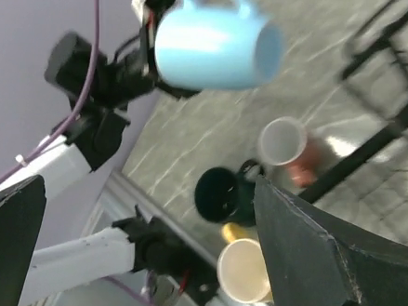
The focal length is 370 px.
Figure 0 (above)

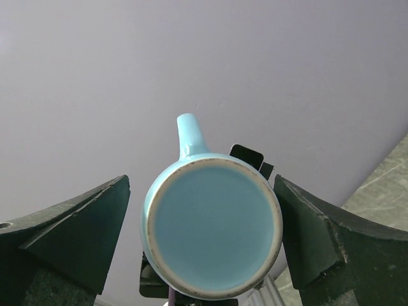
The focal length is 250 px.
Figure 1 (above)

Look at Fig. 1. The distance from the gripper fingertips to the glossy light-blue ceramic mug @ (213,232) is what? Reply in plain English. Distance from the fingertips to the glossy light-blue ceramic mug @ (213,232): 4.8 centimetres.
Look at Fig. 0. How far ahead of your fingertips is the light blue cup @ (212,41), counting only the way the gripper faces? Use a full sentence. The gripper's remaining advance to be level with the light blue cup @ (212,41) is 19.5 centimetres.
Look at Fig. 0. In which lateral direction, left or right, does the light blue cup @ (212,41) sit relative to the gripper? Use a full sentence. Relative to the gripper, the light blue cup @ (212,41) is on the right.
